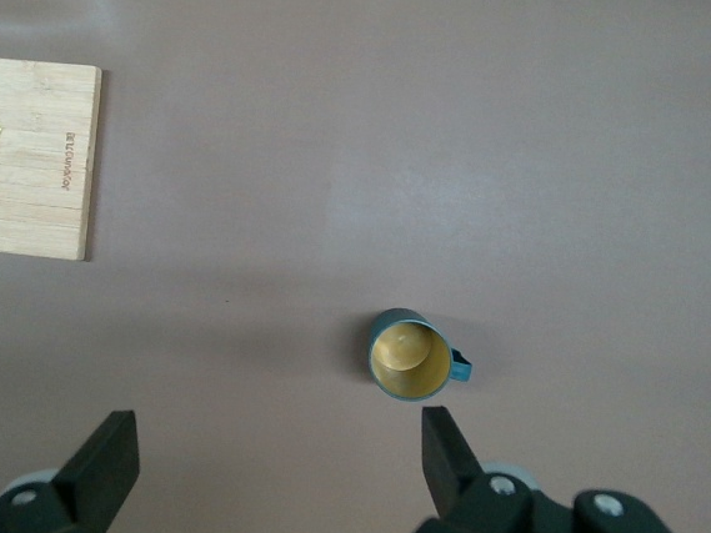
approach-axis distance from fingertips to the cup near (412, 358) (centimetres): 39.0
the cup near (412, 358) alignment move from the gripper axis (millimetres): 130 to the right / 127 down
